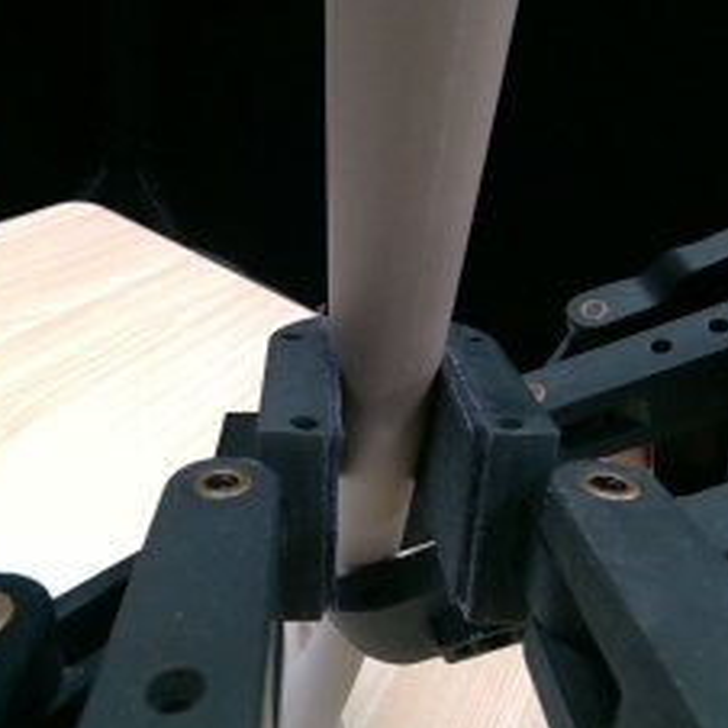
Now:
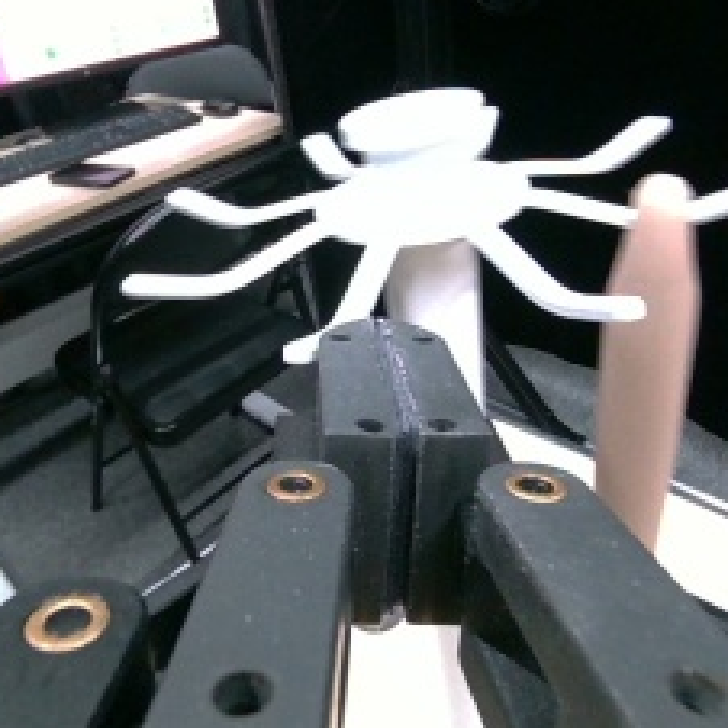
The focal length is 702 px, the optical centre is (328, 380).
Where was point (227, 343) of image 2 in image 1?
out of view
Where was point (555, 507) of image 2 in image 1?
on the gripper
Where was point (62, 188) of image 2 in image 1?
out of view
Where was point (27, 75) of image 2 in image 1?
out of view
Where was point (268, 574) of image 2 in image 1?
on the gripper
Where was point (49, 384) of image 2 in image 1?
out of view
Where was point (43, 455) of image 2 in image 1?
out of view
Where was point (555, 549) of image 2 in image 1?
on the gripper
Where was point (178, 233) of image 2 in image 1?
out of view
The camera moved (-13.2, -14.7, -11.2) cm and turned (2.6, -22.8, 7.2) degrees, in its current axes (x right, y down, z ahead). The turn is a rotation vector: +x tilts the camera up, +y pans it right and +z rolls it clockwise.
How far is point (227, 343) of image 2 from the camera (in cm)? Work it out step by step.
In image 1: out of view, so can't triangulate
Depth by eye ~ 132.5 cm
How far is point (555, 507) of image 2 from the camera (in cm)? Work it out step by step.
In image 1: it moves with the camera, so can't triangulate
Depth by eye ~ 7.2 cm
